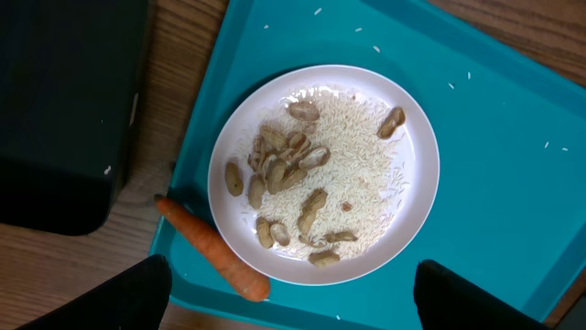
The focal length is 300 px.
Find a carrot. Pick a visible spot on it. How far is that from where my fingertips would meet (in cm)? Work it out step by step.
Where the fingertips would meet: pixel (290, 271), depth ~ 9.5 cm
Carrot: pixel (249, 282), depth ~ 24.6 cm
Forward = object depth - fingertip depth = 24.6 - 9.5 = 15.1 cm
Right of the fingertips ~ -3.6 cm
Down from the fingertips ~ 6.3 cm
Straight-line distance = sqrt(forward**2 + right**2 + down**2) = sqrt(15.1**2 + (-3.6)**2 + 6.3**2) = 16.8 cm
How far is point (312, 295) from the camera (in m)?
0.293
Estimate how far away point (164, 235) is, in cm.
24.2
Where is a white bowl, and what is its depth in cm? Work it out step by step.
Location: (291, 270)
Opposite edges: (209, 175), (439, 175)
Apparent size = 439 - 209 = 230 px
Actual size ~ 18.4 cm
Depth = focal length * actual size / apparent size = 300 * 18.4 / 230 = 24.0 cm
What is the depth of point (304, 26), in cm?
21.5
